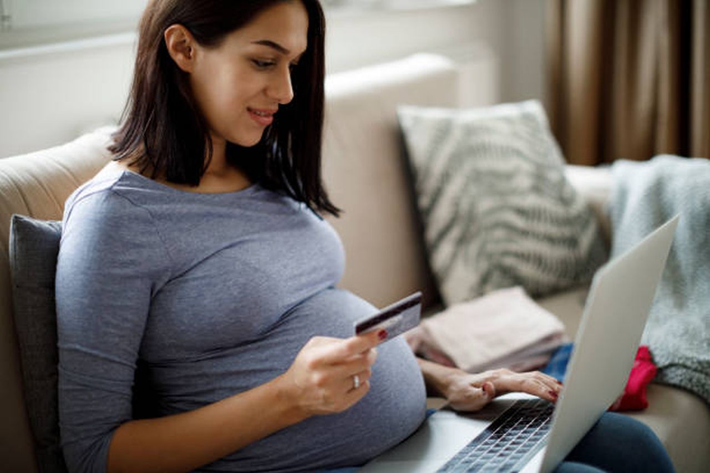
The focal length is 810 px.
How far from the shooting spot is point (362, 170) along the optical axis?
5.91 ft

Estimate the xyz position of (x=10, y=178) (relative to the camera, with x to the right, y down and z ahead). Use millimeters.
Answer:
(-501, -85, 1181)

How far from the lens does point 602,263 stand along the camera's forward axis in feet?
6.46

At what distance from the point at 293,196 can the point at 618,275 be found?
2.01 ft

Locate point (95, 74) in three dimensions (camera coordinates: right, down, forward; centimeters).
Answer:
(-55, -35, 174)

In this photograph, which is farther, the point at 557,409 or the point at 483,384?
the point at 483,384

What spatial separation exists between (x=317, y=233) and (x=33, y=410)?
49 centimetres

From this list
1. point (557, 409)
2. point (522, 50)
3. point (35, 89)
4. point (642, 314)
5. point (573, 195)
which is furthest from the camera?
point (522, 50)

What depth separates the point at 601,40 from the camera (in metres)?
2.83

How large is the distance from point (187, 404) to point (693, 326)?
3.25 ft

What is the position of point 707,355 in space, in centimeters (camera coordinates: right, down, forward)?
(65, 22, 151)

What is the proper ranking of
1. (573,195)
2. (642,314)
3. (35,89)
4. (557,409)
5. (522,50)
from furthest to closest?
(522,50) > (573,195) > (35,89) > (642,314) > (557,409)

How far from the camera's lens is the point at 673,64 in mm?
2705

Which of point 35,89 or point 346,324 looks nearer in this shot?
point 346,324

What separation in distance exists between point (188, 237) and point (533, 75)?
243cm

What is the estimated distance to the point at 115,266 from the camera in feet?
3.30

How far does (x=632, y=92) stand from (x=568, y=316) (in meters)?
1.32

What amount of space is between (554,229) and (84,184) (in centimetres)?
117

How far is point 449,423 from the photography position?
4.05 ft

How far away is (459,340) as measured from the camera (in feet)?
5.31

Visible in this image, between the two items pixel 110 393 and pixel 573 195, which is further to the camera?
pixel 573 195

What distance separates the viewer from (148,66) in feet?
3.71

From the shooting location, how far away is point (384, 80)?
1952mm
